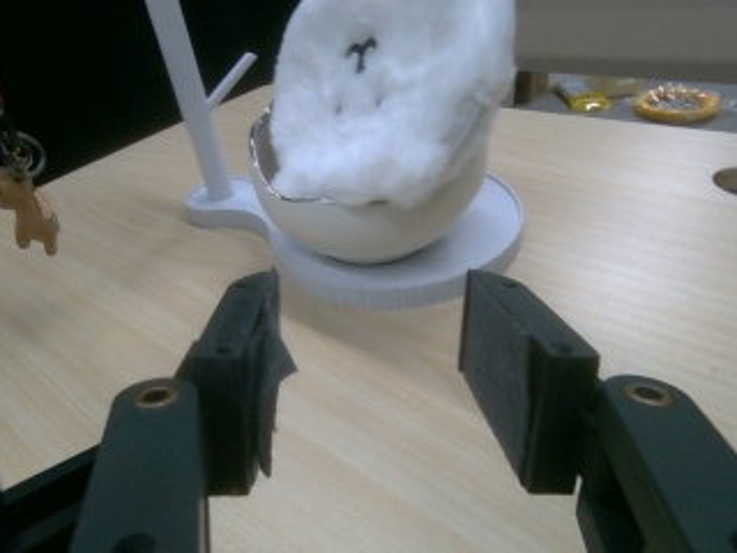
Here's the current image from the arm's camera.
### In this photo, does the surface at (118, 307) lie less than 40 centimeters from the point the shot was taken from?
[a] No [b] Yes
[b] Yes

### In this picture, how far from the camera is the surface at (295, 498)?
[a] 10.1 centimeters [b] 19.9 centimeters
[b] 19.9 centimeters

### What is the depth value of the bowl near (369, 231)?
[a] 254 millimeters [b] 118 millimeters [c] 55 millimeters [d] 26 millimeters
[a] 254 millimeters

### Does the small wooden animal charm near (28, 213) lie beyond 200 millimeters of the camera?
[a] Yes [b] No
[a] Yes

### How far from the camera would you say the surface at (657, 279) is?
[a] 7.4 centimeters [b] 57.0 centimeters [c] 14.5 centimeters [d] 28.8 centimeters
[d] 28.8 centimeters

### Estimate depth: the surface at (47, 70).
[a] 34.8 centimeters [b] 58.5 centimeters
[b] 58.5 centimeters

